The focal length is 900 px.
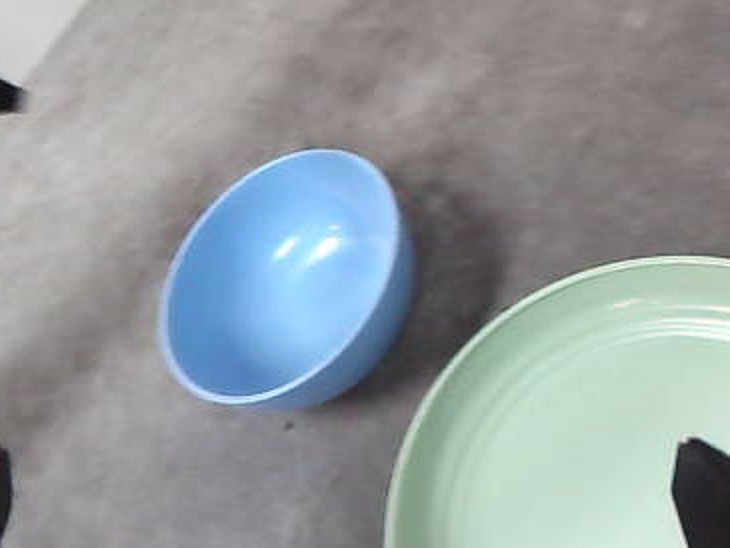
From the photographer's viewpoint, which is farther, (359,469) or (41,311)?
(41,311)

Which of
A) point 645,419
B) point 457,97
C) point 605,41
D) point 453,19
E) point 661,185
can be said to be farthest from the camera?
point 453,19

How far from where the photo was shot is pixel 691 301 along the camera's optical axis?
35.0 cm

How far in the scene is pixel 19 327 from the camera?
60.3 cm

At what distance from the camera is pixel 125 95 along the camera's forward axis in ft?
2.229

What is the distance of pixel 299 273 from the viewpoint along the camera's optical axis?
1.580 feet

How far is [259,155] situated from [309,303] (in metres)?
0.133

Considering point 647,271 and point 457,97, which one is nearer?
point 647,271

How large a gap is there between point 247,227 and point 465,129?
127 mm

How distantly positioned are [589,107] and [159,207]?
28.7 centimetres

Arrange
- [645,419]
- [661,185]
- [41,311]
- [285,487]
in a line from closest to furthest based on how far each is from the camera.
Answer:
[645,419], [661,185], [285,487], [41,311]

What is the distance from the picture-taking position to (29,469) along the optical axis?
1.725ft

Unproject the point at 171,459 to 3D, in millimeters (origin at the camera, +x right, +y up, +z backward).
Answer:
(-102, -97, -473)

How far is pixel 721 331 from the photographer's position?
0.346 metres

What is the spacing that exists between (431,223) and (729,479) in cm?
35.3

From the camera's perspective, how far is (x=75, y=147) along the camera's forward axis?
68.2 centimetres

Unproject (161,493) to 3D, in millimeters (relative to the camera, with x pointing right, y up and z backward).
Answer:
(-105, -113, -465)

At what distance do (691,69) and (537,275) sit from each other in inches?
4.76

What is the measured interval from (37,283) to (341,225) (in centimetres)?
26.0

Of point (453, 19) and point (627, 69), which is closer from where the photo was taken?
point (627, 69)

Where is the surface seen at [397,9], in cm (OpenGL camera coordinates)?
(2.0, 16.5, -55.9)

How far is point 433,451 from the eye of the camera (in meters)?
0.367

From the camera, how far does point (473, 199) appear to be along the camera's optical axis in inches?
17.79
